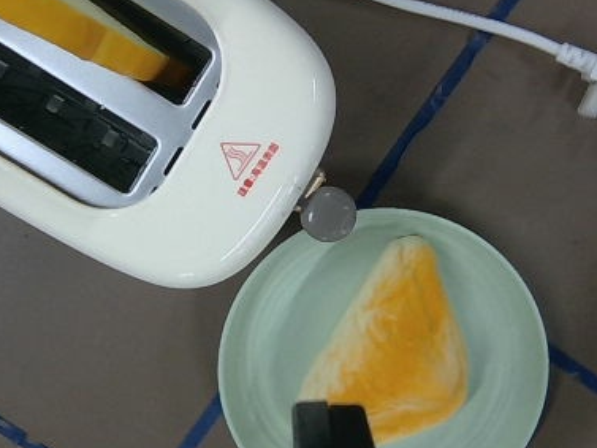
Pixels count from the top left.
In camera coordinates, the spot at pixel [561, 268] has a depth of 46.2 cm.
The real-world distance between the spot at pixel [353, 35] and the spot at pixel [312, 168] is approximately 16.7 cm.
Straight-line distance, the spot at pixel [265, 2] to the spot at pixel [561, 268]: 27.4 cm.
